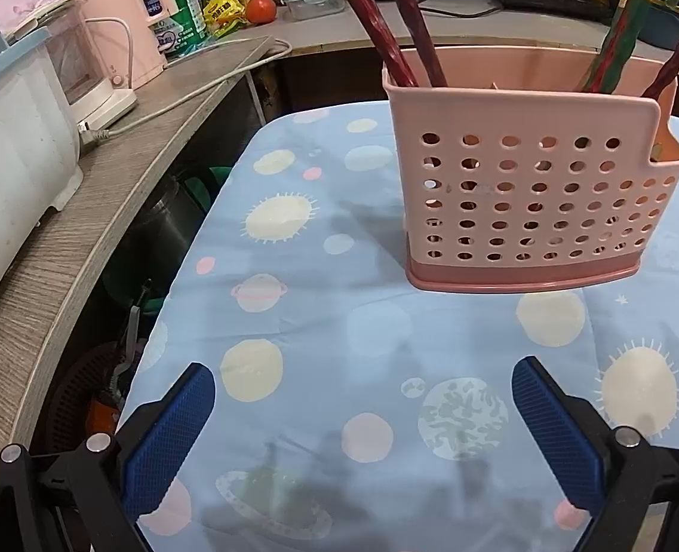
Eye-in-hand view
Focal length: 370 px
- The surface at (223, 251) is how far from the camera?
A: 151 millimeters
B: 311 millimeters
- B
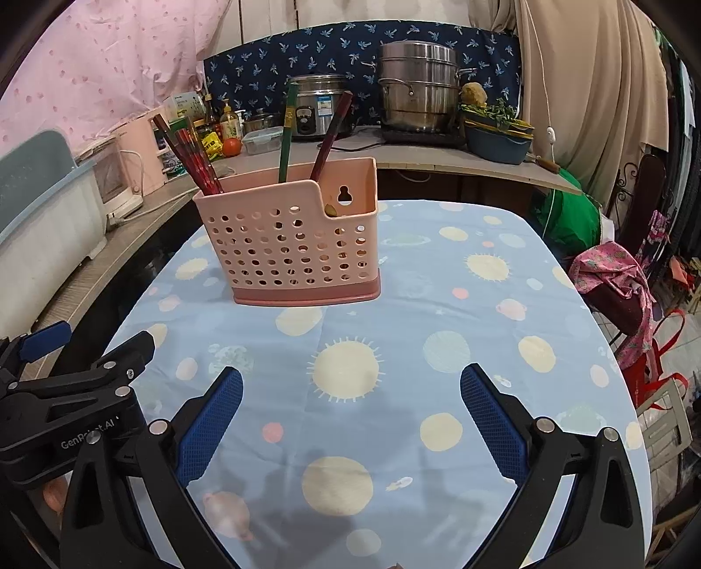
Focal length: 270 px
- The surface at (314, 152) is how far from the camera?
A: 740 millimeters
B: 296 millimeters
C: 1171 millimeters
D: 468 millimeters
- A
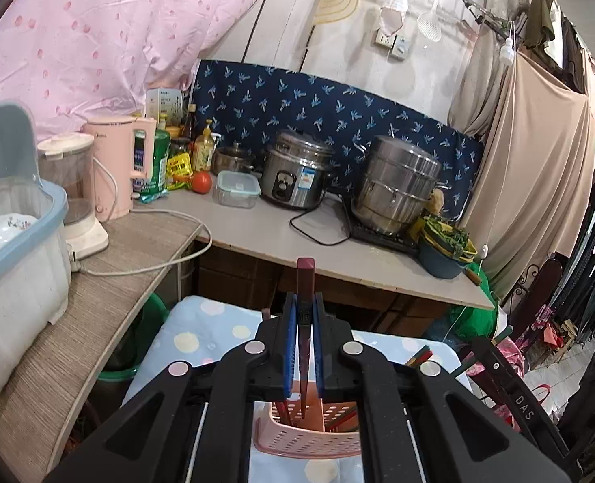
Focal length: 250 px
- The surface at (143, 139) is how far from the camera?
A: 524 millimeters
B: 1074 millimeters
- A
